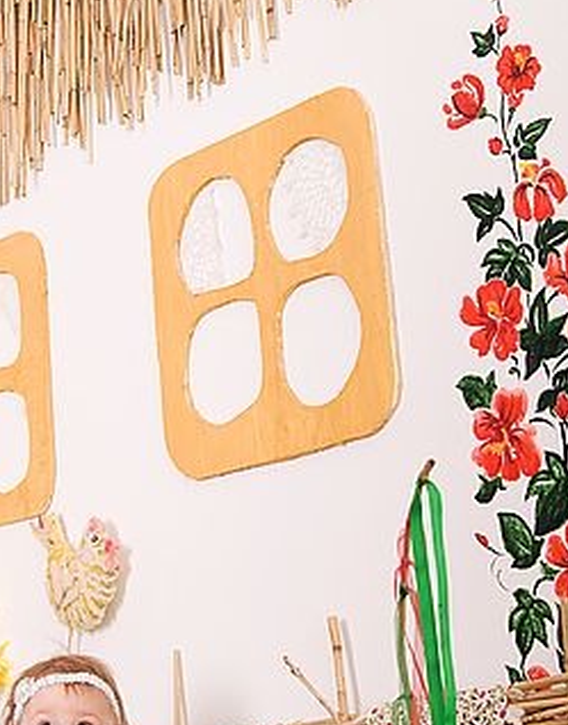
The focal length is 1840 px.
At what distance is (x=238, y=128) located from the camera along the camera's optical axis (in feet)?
7.25

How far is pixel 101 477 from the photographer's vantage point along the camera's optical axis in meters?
2.36

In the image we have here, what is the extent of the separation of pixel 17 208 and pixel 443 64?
823 millimetres

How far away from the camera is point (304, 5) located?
2.14 m

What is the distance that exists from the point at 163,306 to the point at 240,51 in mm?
325

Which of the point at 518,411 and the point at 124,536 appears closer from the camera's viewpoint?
the point at 518,411

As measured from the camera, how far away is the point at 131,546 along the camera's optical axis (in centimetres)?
230

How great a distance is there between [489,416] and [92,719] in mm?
531

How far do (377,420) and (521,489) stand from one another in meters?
0.22

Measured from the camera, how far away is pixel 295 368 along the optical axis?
81.9 inches

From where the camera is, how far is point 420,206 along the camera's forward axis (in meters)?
1.95

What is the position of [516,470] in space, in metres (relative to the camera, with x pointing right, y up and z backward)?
(0.23, -0.11, -1.81)

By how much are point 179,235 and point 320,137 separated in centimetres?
27

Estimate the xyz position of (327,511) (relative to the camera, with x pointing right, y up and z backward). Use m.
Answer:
(0.05, -0.17, -2.04)

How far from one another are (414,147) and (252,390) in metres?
0.36

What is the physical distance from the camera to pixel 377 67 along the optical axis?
2033mm

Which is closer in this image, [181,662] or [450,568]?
[450,568]

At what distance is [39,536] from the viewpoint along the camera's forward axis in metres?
2.42

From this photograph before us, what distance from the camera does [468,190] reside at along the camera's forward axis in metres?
1.91

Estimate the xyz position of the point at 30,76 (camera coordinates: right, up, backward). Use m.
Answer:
(-0.35, 0.40, -2.55)

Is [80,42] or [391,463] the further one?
[80,42]
